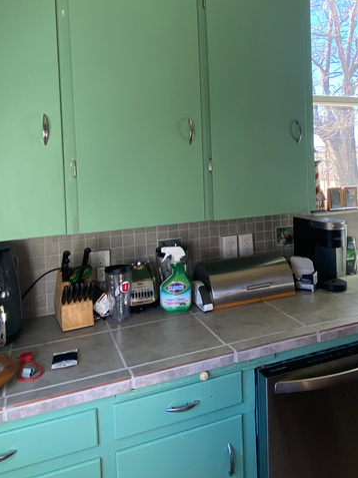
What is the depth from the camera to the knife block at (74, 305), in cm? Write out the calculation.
Edge pixels: (60, 271), (67, 331)
Real span across the line of sight ≈ 23.0 cm
Apparent span = √((67 - 60)² + (331 - 271)²) = 60 px
Focal length ≈ 430 px
Depth = focal length · real span / apparent span = 430 · 23.0 / 60 = 164.8 cm
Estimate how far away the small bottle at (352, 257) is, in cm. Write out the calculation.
Edge pixels: (351, 235), (351, 274)
Real span across the line of sight ≈ 21.1 cm
Apparent span = 274 - 235 = 39 px
Depth = focal length · real span / apparent span = 430 · 21.1 / 39 = 232.6 cm
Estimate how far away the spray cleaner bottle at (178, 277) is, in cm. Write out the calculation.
Edge pixels: (175, 246), (175, 312)
Real span across the line of sight ≈ 27.4 cm
Apparent span = 312 - 246 = 66 px
Depth = focal length · real span / apparent span = 430 · 27.4 / 66 = 178.5 cm
